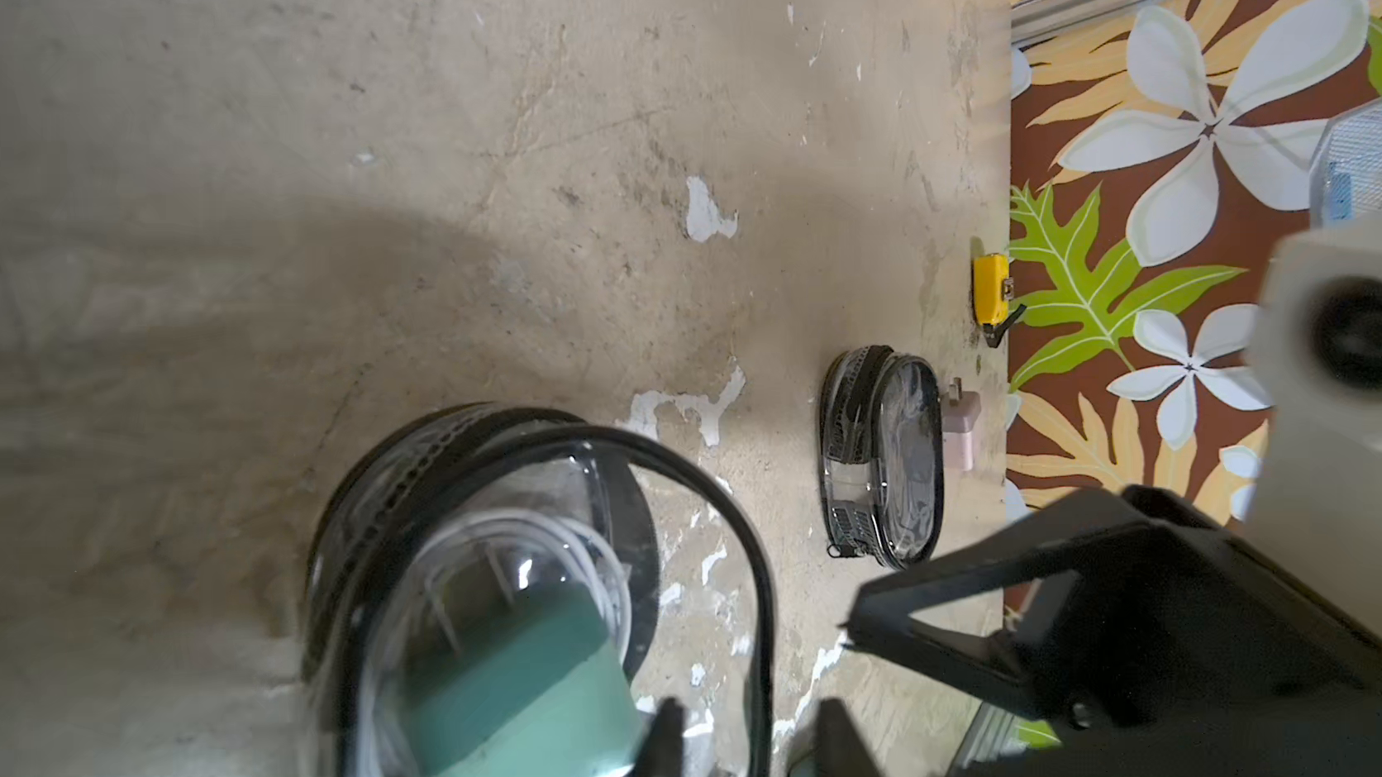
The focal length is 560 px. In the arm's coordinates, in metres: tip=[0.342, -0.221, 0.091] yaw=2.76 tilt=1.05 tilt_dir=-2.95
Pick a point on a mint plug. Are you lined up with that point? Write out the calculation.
Mint plug: pixel (519, 703)
Where the gripper would land, going straight down: (587, 672)
Gap right in the picture ≈ -0.014 m
Gap up in the picture ≈ -0.002 m
Picture right, in the arm's axes = (cos(yaw), sin(yaw)) = (cos(2.76), sin(2.76)) = (-0.928, 0.372)
Picture up, in the arm's axes = (-sin(yaw), cos(yaw)) = (-0.372, -0.928)
Move = gap right × picture right + gap up × picture up = -0.014 × (-0.928, 0.372) + (-0.002) × (-0.372, -0.928) = (0.014, -0.003) m
Goal = tip + move = (0.342, -0.221) + (0.014, -0.003) = (0.356, -0.224) m
Distance to move = √(0.014² + (-0.003)²) = 0.014 m
Lined up (within 0.02 m)? 0.014 < 0.02, so yes
